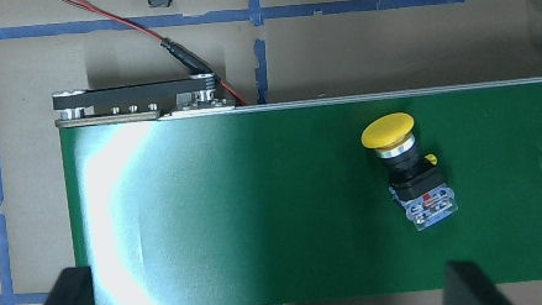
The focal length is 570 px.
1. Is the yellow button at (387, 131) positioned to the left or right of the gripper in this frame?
Right.
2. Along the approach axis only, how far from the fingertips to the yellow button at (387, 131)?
252 millimeters.
